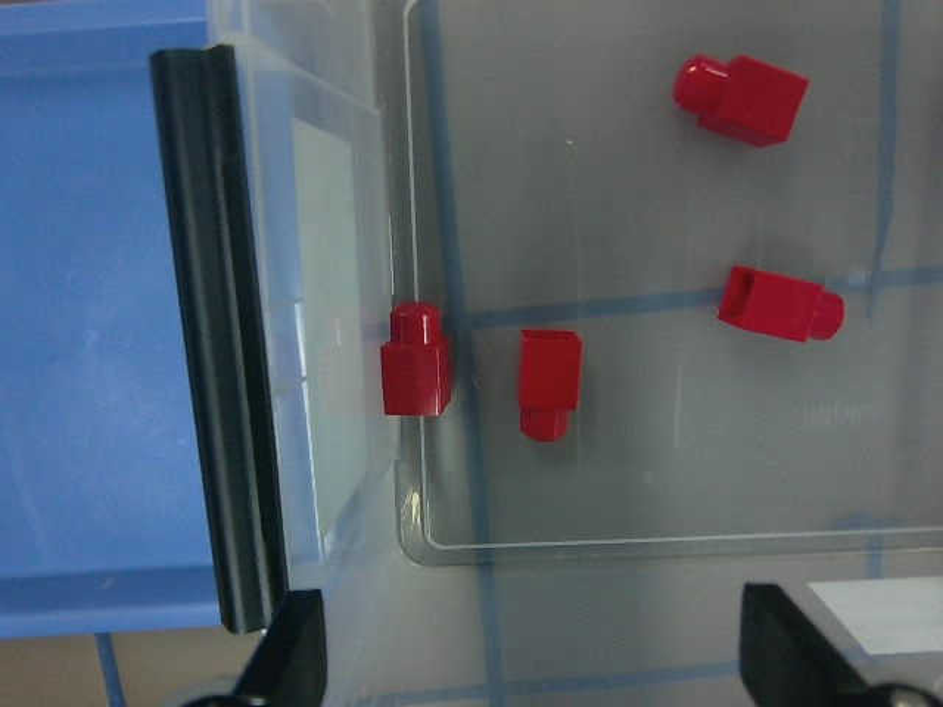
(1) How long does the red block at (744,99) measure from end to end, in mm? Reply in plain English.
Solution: Looks like 60 mm.
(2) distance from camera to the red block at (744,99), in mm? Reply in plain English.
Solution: Around 331 mm.
